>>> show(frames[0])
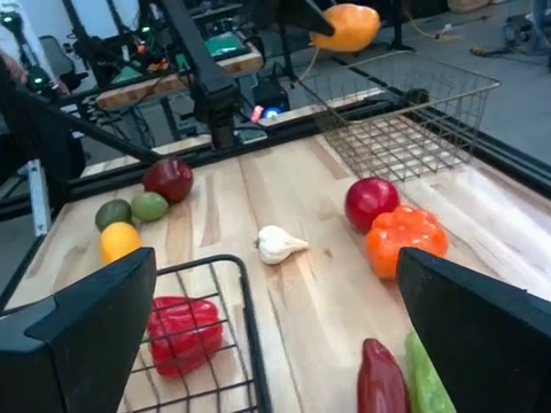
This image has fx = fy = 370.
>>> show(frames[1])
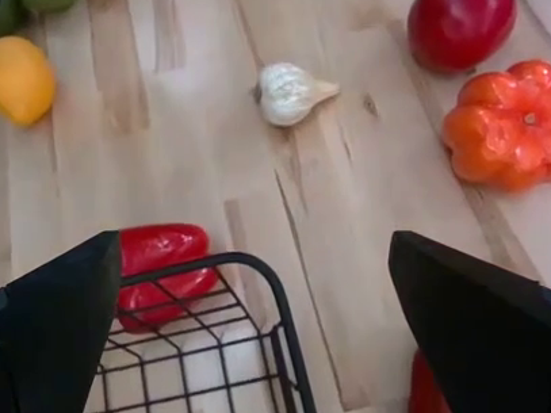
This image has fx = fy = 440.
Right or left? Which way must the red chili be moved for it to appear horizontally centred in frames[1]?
Right.
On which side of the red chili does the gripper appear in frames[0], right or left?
Left.
